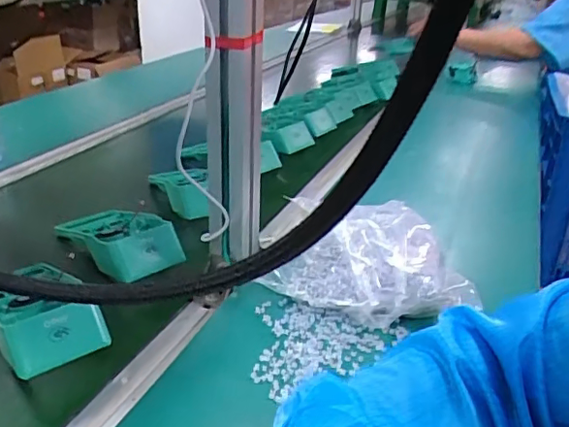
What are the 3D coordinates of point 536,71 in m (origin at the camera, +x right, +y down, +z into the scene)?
(0.760, -0.428, 1.660)

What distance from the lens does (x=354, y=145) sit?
105.1 cm

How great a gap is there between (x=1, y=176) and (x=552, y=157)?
3.328ft

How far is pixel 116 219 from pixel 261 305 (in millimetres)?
249

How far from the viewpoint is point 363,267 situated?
0.56 meters

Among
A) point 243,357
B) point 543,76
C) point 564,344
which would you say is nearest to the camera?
point 564,344

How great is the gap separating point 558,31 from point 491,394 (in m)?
1.52

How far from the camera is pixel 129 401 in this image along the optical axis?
1.484 ft

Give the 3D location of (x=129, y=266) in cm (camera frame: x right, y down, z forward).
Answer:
(-16.6, 5.7, 58.7)

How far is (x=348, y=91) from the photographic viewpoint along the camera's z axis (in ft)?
4.03

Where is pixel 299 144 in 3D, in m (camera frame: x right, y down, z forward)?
(0.025, -0.121, 0.959)

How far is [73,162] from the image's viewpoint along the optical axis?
3.100 ft

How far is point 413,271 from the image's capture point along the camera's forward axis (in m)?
0.55

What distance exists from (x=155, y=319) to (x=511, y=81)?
138.6 centimetres

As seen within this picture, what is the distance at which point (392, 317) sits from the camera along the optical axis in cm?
53.4

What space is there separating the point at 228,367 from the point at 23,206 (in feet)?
1.55

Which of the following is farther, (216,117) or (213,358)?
(216,117)

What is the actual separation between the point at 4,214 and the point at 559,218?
103.0cm

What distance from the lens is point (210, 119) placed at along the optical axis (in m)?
0.57

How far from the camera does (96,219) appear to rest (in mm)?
692

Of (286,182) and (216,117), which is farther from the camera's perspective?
(286,182)

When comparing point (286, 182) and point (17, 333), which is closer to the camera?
point (17, 333)

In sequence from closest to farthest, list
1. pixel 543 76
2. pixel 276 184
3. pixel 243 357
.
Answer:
pixel 243 357
pixel 276 184
pixel 543 76
